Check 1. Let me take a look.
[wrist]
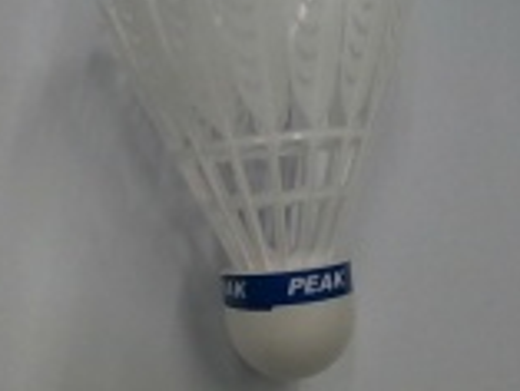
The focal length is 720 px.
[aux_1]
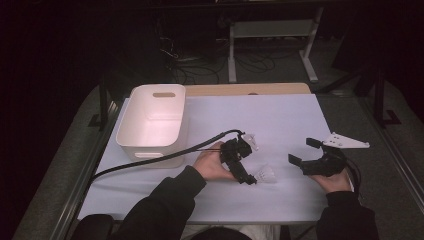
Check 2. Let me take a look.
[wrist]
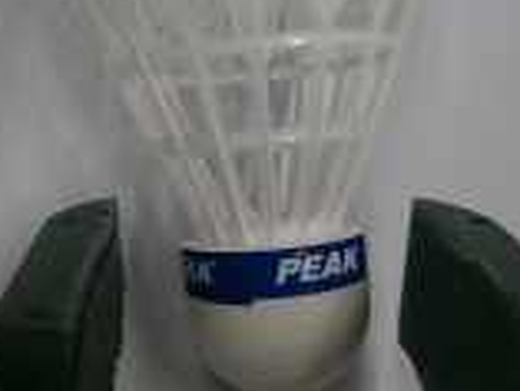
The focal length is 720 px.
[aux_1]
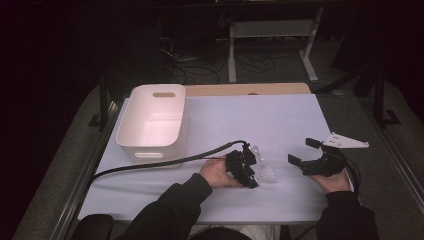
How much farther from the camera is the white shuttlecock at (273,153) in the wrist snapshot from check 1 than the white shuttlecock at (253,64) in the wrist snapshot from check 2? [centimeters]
4.5

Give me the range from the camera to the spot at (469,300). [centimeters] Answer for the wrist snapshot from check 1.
16.8

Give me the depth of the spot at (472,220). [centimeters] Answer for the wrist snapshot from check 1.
17.4

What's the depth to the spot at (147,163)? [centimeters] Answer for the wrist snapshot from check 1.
16.2

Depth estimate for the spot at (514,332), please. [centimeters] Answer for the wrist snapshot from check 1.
16.8

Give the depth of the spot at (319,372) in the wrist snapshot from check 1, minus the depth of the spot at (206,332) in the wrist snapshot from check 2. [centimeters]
4.6

